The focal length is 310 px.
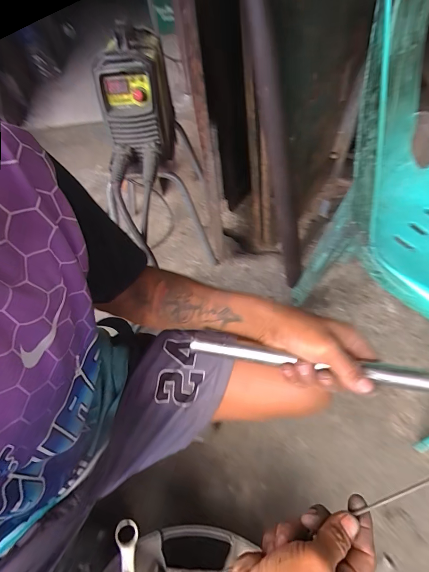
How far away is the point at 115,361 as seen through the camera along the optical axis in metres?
0.49

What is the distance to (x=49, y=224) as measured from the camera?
212mm

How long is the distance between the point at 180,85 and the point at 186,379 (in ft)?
5.26

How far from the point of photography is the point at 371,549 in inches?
10.10

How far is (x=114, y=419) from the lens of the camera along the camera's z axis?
1.468 ft

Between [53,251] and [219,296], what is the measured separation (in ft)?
0.63

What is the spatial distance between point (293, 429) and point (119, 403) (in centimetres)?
40.1

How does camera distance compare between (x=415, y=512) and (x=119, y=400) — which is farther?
(x=415, y=512)

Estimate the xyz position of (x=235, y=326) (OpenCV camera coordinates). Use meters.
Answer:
(0.025, 0.048, 0.360)

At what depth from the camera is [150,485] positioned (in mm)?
622

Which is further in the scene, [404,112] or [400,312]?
[400,312]

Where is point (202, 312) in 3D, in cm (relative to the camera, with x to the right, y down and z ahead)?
(-1.5, 3.2, 37.2)

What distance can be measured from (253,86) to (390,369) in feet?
1.80

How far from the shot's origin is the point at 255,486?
2.010 feet

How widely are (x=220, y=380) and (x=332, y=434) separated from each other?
0.38 m

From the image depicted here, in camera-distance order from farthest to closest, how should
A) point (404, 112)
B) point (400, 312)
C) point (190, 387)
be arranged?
1. point (400, 312)
2. point (404, 112)
3. point (190, 387)

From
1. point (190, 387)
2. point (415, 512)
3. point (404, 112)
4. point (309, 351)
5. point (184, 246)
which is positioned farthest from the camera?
point (184, 246)

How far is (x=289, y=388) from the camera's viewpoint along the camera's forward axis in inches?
16.62

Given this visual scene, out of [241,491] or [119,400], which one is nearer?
[119,400]

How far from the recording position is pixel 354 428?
2.129ft

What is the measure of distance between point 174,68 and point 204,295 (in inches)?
62.35

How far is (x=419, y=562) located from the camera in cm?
52.7

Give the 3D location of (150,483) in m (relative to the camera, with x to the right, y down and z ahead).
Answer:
(-0.131, 0.403, 0.624)
